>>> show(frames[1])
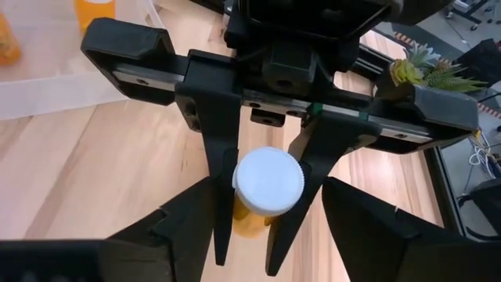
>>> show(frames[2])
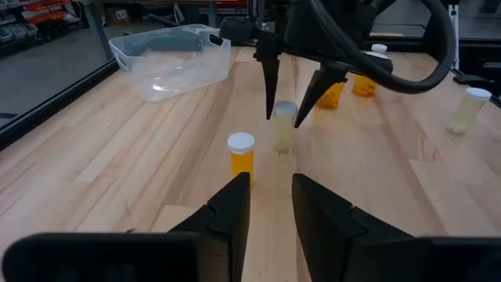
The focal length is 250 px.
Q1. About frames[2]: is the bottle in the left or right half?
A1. right

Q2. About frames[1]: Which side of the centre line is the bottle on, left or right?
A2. left

